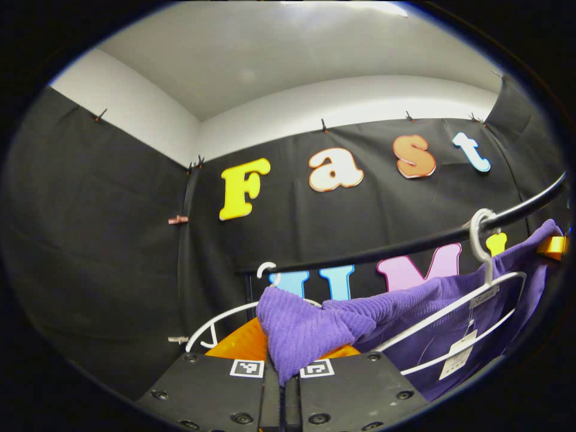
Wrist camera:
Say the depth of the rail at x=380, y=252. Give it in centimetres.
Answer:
21.7 cm
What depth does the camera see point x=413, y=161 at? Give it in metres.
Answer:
0.662 m
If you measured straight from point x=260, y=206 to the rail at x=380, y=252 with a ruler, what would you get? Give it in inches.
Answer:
26.0 in
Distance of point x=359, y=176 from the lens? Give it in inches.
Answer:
28.7 in
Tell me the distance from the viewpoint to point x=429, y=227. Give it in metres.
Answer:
0.560 m
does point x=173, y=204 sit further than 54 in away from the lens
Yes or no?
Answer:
no
